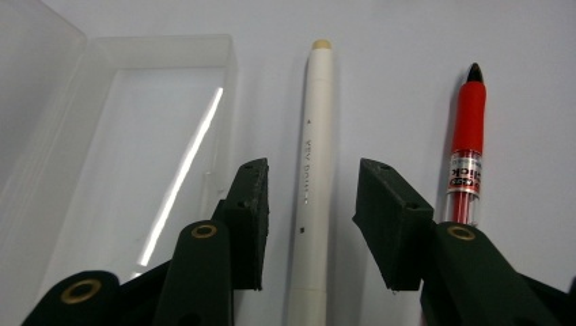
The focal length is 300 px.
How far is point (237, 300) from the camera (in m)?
0.110
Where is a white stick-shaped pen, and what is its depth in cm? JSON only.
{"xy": [313, 156], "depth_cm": 12.5}
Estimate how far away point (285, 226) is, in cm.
12.2
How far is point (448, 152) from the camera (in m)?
0.132
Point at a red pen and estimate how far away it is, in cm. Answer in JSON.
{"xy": [468, 136], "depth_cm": 12.4}
